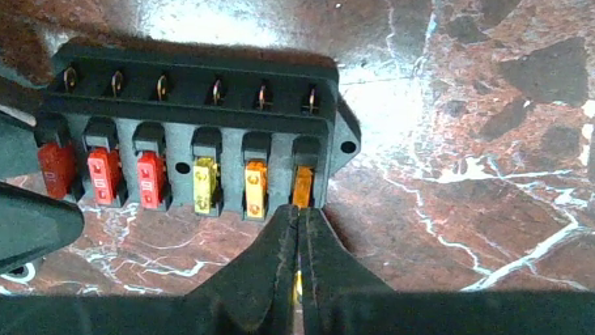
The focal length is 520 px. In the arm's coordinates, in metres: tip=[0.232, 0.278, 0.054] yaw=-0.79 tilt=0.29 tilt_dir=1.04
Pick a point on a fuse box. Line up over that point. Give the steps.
Fuse box: pixel (213, 134)
Going straight down, the gripper lands at: (288, 184)
Error right in the picture ≈ -0.022 m
Error up in the picture ≈ 0.018 m
Picture right, in the arm's axes = (cos(yaw), sin(yaw)) = (cos(-0.79), sin(-0.79)) = (0.704, -0.710)
Picture up, in the arm's axes = (-sin(yaw), cos(yaw)) = (0.710, 0.704)
Move = error right * picture right + error up * picture up = -0.022 * (0.704, -0.710) + 0.018 * (0.710, 0.704) = (-0.003, 0.028) m
Target = tip + move = (0.232, 0.278) + (-0.003, 0.028) = (0.229, 0.306) m
Length of the move = sqrt((-0.003)^2 + 0.028^2) = 0.028 m
Lined up to begin with (within 0.02 m)? 0.028 >= 0.02, so no
